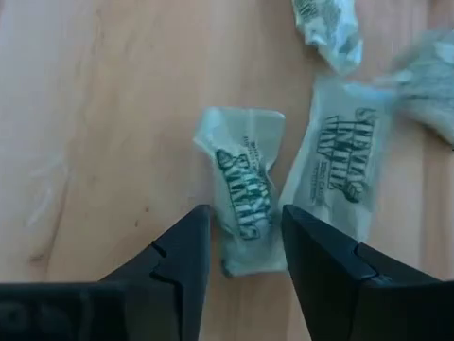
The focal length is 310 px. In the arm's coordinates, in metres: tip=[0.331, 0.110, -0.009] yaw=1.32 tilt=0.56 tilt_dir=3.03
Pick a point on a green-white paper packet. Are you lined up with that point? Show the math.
Green-white paper packet: at (333, 176)
Going straight down, the gripper lands at: (252, 221)
Error right in the picture ≈ 0.028 m
Error up in the picture ≈ 0.015 m
Picture right, in the arm's axes = (cos(yaw), sin(yaw)) = (cos(1.32), sin(1.32)) = (0.248, 0.969)
Picture up, in the arm's axes = (-sin(yaw), cos(yaw)) = (-0.969, 0.248)
Move = error right × picture right + error up × picture up = 0.028 × (0.248, 0.969) + 0.015 × (-0.969, 0.248) = (-0.008, 0.031) m
Goal = tip + move = (0.331, 0.110) + (-0.008, 0.031) = (0.323, 0.141) m
Length of the move = √((-0.008)² + 0.031²) = 0.032 m
Lined up (within 0.02 m)? 0.032 ≥ 0.02, so no
